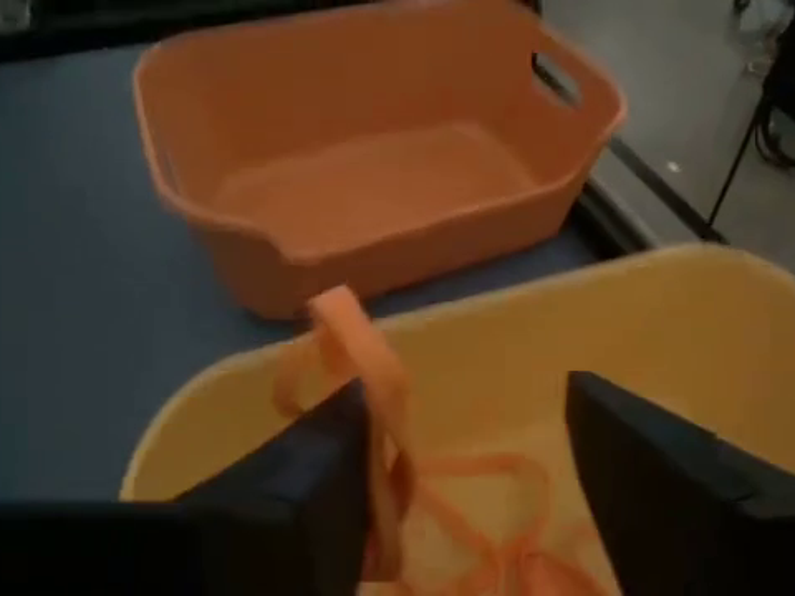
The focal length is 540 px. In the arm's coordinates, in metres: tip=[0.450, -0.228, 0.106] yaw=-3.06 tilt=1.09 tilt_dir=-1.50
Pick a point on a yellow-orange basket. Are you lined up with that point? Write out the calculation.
Yellow-orange basket: pixel (691, 346)
Going straight down, the gripper lands at: (452, 552)
Offset right in the picture ~ 0.089 m
Offset up in the picture ~ 0.062 m
Picture right, in the arm's axes = (cos(yaw), sin(yaw)) = (cos(-3.06), sin(-3.06)) = (-0.997, -0.082)
Picture up, in the arm's axes = (-sin(yaw), cos(yaw)) = (0.082, -0.997)
Move = offset right * picture right + offset up * picture up = 0.089 * (-0.997, -0.082) + 0.062 * (0.082, -0.997) = (-0.084, -0.069) m
Goal = tip + move = (0.450, -0.228) + (-0.084, -0.069) = (0.366, -0.297) m
Length of the move = sqrt((-0.084)**2 + (-0.069)**2) = 0.109 m
Lined up (within 0.02 m)? 0.109 >= 0.02, so no
